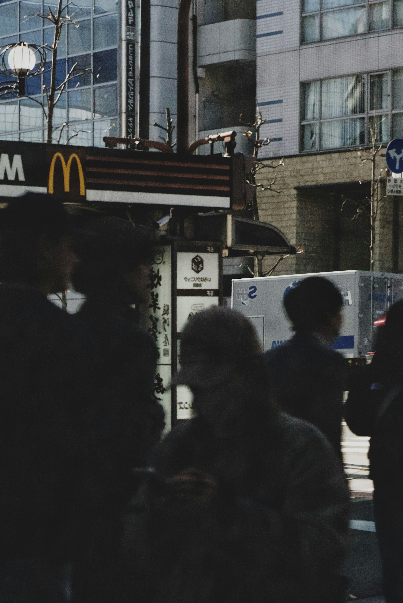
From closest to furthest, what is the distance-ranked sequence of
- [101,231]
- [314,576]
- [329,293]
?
[314,576], [101,231], [329,293]

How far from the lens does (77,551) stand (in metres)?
2.43

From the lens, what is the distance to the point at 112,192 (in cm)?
989

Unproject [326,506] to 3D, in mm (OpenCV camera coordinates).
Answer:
(272, 447, 2169)

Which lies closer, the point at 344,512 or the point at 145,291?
the point at 344,512

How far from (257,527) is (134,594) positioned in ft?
1.10

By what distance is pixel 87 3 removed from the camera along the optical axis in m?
35.2

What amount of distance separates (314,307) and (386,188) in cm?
2759

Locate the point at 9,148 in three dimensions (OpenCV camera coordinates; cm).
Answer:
(-181, -144, 934)

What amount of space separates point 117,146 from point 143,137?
19753mm

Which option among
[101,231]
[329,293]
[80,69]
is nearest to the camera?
[101,231]

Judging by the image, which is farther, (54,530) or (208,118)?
(208,118)

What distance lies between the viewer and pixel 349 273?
23980 millimetres

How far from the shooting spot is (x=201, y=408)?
7.16 ft

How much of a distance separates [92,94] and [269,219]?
7921 mm

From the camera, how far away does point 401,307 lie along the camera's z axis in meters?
4.61

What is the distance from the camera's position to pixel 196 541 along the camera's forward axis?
2084 mm

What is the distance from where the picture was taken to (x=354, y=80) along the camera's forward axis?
32.2 meters

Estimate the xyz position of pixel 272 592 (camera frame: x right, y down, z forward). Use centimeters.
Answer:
(15, 60, 207)

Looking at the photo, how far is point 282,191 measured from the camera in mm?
33087

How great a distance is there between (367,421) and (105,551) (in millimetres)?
2542

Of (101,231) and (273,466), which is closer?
(273,466)

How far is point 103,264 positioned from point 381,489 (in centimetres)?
230
